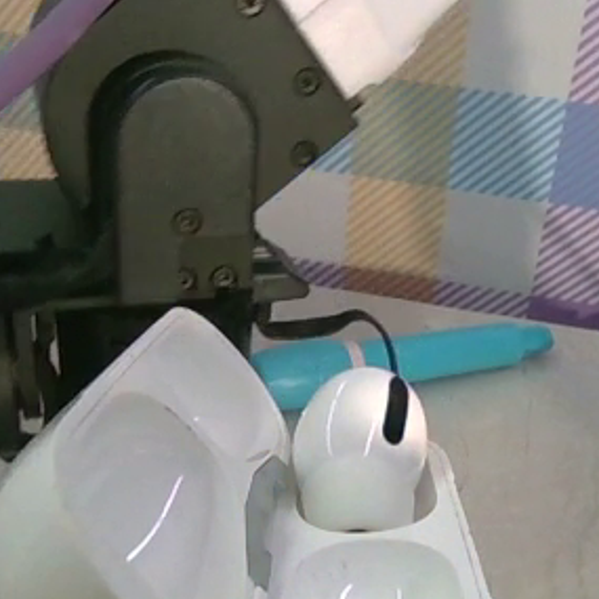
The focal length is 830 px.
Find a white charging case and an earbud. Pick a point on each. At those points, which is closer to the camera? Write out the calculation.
White charging case: pixel (156, 564), depth ≈ 5.7 cm
Earbud: pixel (362, 438), depth ≈ 8.5 cm
Comparison: 5.7 < 8.5
Closer to the camera: white charging case
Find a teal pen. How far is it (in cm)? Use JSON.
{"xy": [295, 368], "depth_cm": 52.8}
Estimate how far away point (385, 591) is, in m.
0.064
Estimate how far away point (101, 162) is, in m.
0.179
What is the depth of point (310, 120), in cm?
19.5
